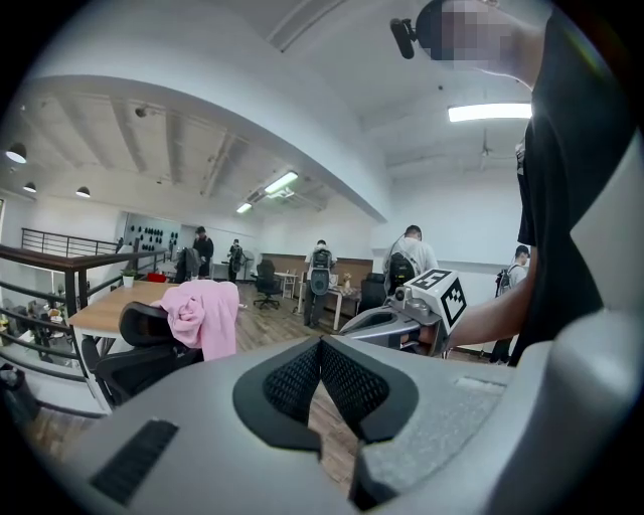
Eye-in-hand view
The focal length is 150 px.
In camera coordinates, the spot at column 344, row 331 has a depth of 0.20 m.
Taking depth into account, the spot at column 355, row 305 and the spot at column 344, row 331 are 3.31 m apart.
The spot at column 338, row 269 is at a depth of 3.69 m.
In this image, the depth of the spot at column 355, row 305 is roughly 3.29 m.
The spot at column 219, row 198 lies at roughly 5.14 m from the camera.
